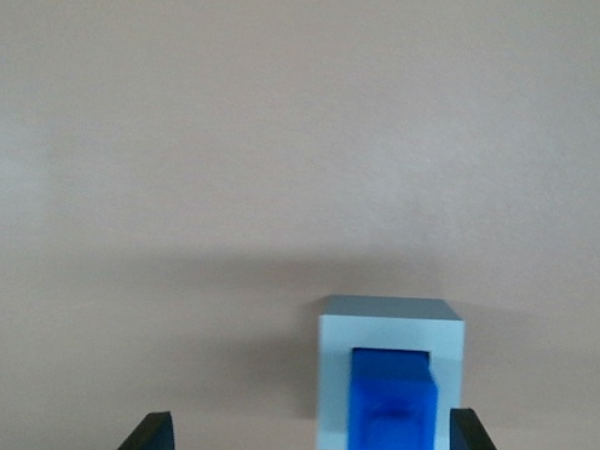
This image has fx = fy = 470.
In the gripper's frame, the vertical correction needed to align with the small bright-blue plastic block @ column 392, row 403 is 4cm down.
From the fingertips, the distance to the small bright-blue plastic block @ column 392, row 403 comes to 11cm.
